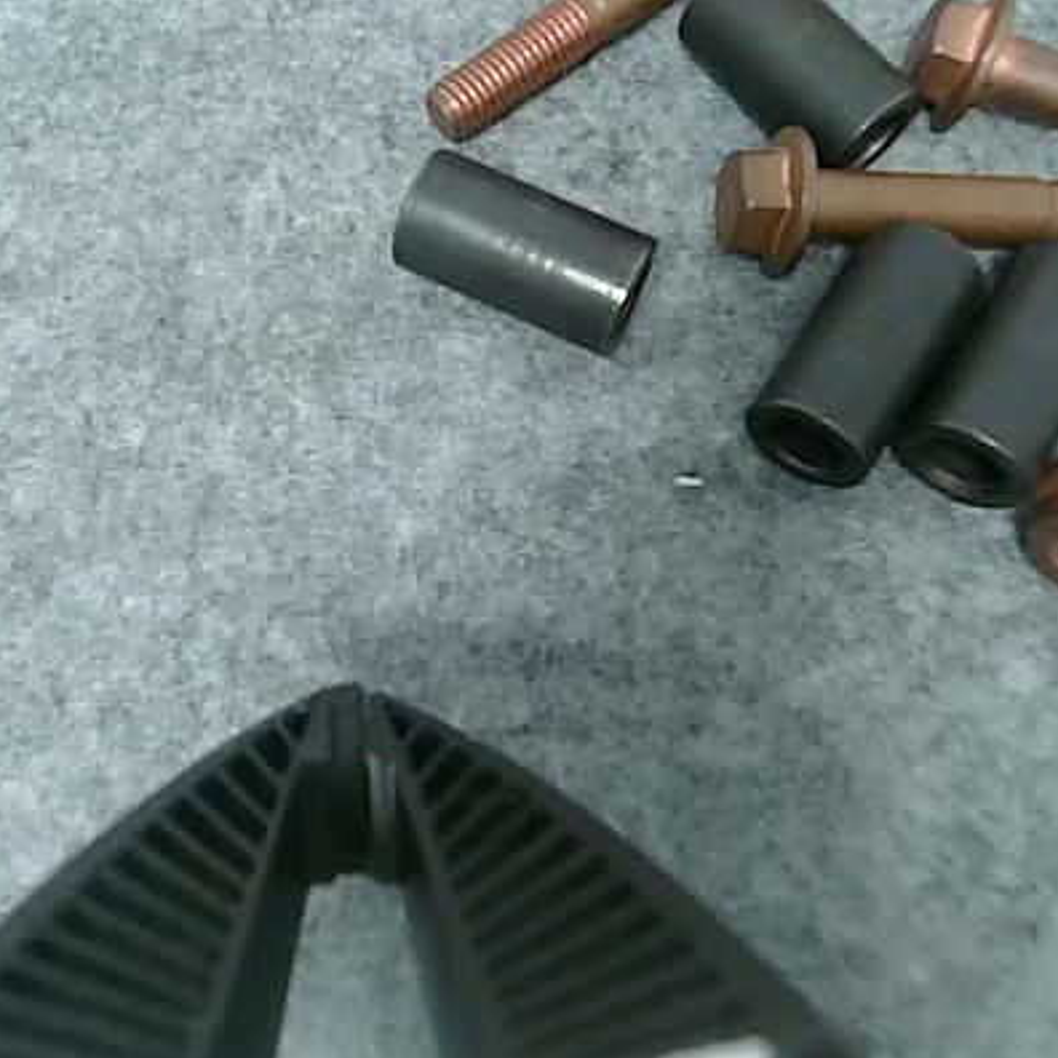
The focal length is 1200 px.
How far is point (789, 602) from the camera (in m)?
0.163
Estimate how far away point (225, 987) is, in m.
0.085
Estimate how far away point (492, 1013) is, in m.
0.083
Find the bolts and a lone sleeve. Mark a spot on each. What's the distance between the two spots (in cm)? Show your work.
Bolts: at (973, 207), depth ≈ 17.0 cm
Lone sleeve: at (524, 252), depth ≈ 16.4 cm
Difference in the image plane ≈ 6.4 cm
Depth difference = 17.0 - 16.4 = 0.6 cm
Total distance = √(difference in the image plane² + depth difference²) = √(6.4² + 0.6²) = 6.4 cm
